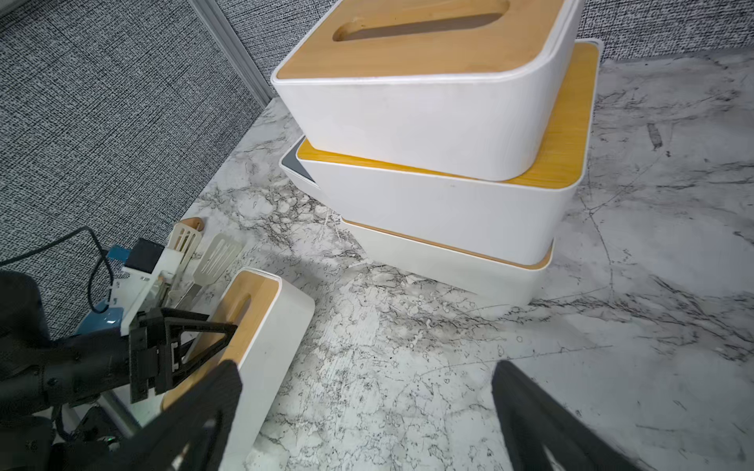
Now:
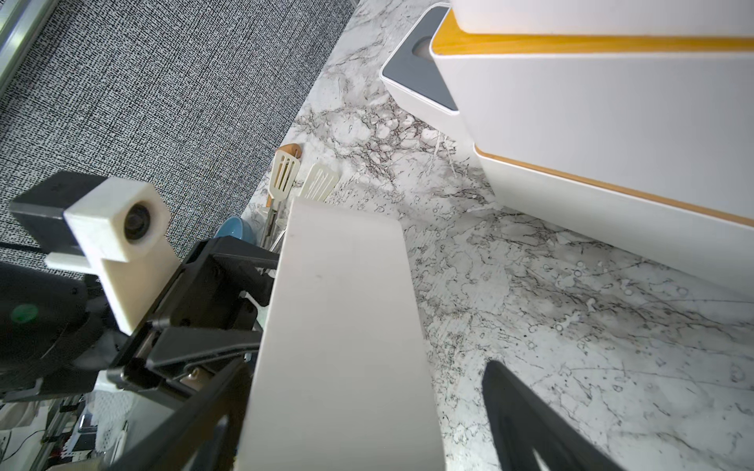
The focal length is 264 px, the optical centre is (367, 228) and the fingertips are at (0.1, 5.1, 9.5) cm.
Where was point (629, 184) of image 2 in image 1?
[432, 238]
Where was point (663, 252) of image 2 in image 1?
[456, 279]
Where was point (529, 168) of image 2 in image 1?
[381, 231]
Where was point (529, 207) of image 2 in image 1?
[388, 260]
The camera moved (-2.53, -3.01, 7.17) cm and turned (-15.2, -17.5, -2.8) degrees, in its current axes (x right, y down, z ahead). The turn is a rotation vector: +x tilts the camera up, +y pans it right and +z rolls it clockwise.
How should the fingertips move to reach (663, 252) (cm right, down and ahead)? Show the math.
Same point in image 1: (456, 279)
Lens distortion: small
With the camera's turn undone = (456, 279) rotated by (15.2, 17.5, 2.8) degrees = (556, 217)
Shift in x = 556 − 663 = -107 px
Pixels from centre = 556 − 367 = 189 px
Depth = (focal length × move right − pixels from centre × move ahead) ÷ shift = (264 × (-2.53) − 189 × 7.17) ÷ (-107) = (-667.92 − 1355.13) ÷ (-107) = -2023.05 ÷ (-107) = 18.9 cm
Right of the camera ≈ 21.3 cm
Down from the camera ≈ 1.6 cm
From the fingertips = (right, down, depth) − fingertips = (21.3, 1.6, 18.9) − (0.1, 5.1, 9.5) = (21.2, -3.5, 9.4) cm
If I closed now, would that point be between the fingertips? no
